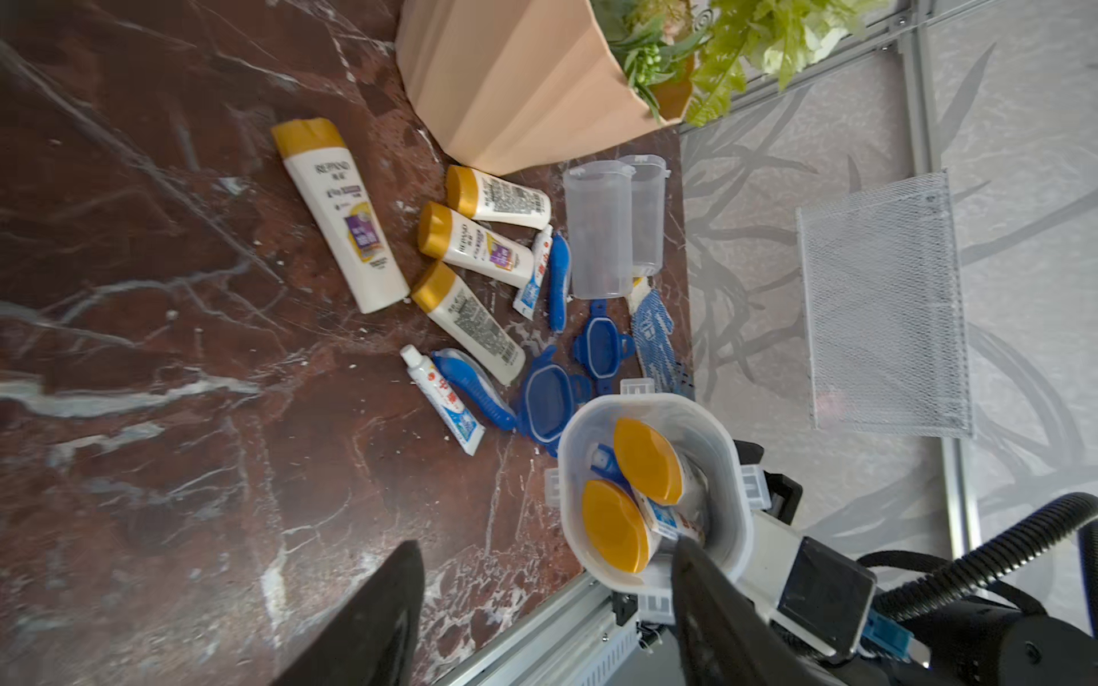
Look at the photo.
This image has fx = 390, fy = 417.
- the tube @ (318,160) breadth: 4 centimeters
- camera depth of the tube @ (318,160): 25 centimeters
